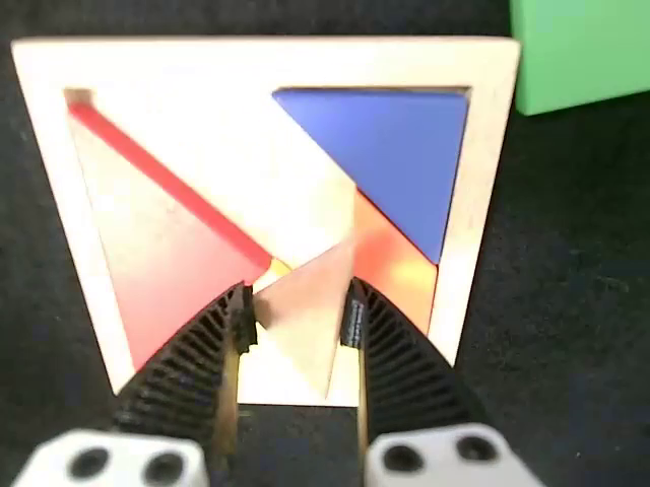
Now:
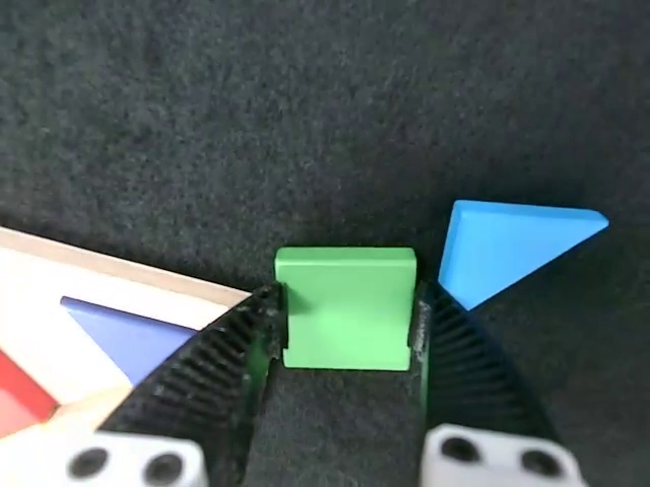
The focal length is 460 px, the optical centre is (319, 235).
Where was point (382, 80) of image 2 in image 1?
out of view
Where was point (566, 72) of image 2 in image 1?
out of view
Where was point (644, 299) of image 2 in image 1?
out of view
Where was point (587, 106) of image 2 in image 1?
out of view
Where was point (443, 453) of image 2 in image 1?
on the gripper
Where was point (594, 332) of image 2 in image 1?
out of view
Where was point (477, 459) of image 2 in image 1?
on the gripper
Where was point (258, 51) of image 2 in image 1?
out of view
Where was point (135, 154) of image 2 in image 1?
out of view
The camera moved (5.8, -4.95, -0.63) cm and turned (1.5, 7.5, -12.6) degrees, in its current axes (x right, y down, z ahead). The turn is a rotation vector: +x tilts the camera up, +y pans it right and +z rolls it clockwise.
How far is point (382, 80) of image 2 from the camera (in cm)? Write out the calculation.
In image 1: out of view, so can't triangulate
Depth ≈ 10.2 cm
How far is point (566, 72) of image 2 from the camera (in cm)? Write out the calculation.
In image 1: out of view, so can't triangulate
Depth ≈ 10.1 cm
